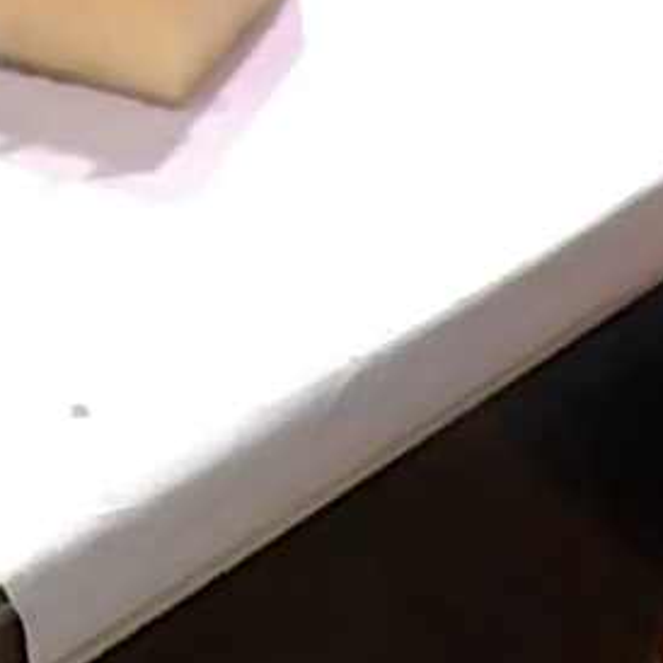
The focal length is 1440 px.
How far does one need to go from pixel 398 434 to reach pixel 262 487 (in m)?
0.031

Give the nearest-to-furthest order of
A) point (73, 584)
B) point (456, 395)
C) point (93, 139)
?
point (73, 584)
point (456, 395)
point (93, 139)

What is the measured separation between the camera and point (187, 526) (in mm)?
263

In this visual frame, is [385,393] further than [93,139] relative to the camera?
No

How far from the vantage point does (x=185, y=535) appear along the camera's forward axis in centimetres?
26.5

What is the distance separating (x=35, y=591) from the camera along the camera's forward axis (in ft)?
0.826

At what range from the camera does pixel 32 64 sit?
13.03 inches

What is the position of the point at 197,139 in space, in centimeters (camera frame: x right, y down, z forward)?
(-2.9, -4.2, 31.5)

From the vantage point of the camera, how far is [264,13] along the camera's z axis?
1.116 ft

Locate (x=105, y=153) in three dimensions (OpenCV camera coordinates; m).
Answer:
(-0.048, -0.038, 0.314)

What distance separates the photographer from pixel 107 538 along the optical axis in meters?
0.255

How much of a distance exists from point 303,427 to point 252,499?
0.66 inches

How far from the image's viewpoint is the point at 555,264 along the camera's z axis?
11.22 inches

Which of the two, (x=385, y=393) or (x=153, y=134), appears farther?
(x=153, y=134)

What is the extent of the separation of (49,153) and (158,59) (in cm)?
3.1

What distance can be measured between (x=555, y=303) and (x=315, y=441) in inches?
2.30

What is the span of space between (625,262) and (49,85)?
13.6 cm

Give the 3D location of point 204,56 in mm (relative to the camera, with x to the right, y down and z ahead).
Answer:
(-28, -60, 318)

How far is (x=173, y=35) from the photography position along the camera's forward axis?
1.007ft

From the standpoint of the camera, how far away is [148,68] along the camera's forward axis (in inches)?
12.40

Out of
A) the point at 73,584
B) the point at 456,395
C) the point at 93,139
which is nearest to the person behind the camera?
the point at 73,584
